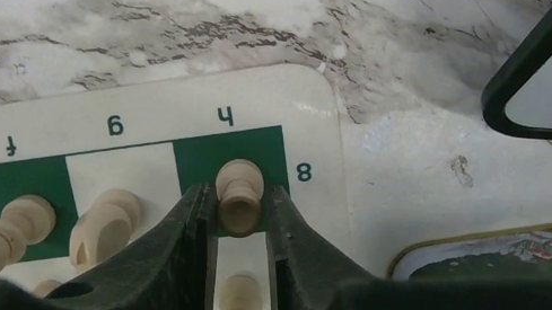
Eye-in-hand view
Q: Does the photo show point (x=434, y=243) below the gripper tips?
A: yes
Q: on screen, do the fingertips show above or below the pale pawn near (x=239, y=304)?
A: above
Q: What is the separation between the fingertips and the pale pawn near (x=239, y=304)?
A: 4.2 cm
